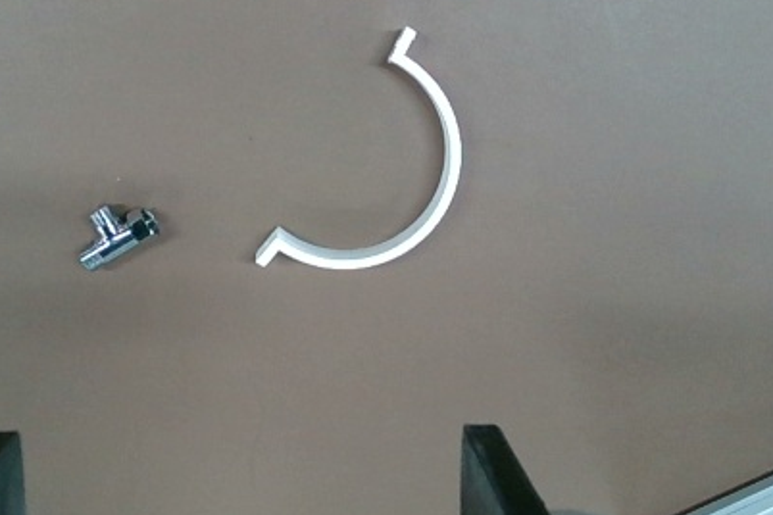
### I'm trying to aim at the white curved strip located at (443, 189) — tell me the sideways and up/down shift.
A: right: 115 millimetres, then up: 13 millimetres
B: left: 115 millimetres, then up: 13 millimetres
A

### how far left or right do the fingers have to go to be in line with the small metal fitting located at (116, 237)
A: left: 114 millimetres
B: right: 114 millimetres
A

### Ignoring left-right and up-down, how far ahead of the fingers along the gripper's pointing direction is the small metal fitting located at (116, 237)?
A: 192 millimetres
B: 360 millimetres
B

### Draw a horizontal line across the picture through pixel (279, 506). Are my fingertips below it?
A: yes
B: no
B

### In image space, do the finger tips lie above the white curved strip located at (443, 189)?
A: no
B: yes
A

